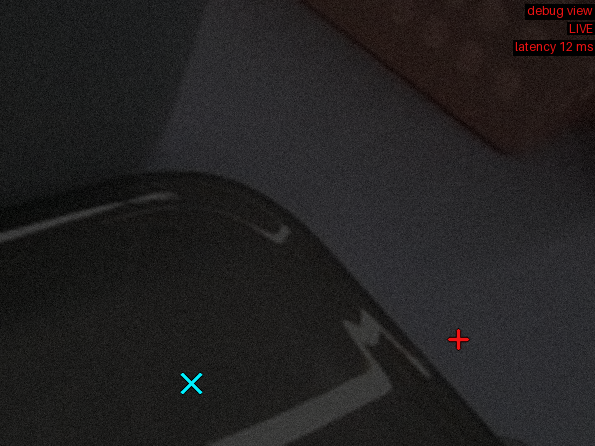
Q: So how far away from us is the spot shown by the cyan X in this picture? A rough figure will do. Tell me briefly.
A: Estimated at 0.15 m.
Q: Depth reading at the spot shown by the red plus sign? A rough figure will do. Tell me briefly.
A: Estimated at 0.19 m.
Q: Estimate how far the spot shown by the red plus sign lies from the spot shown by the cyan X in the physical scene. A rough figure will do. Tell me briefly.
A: About 0.07 m, straight-line.
